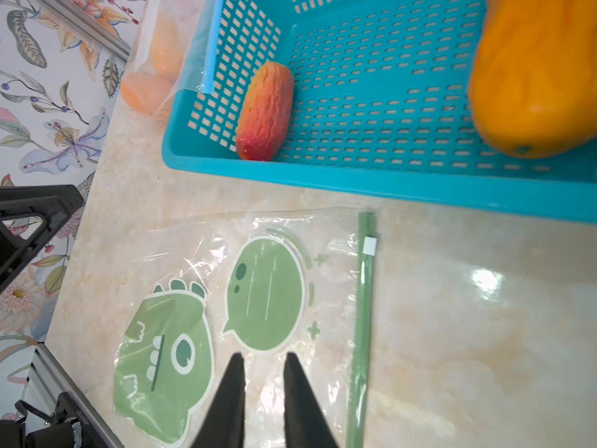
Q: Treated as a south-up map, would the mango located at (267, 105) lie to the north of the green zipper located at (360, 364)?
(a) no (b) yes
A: a
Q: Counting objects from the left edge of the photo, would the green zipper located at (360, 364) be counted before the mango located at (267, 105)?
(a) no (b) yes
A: a
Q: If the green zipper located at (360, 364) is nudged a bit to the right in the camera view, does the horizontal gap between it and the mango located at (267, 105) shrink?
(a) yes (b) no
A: b
